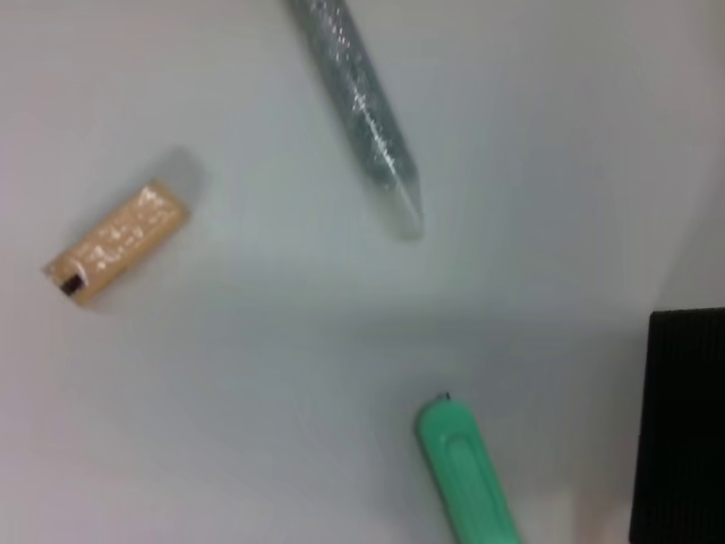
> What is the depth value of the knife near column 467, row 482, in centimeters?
approximately 18.1 cm
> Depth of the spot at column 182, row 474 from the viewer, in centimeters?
approximately 17.1 cm
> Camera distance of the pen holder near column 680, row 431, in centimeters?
approximately 19.3 cm
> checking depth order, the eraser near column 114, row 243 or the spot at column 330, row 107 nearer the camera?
the eraser near column 114, row 243
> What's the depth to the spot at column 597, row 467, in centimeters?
approximately 20.4 cm
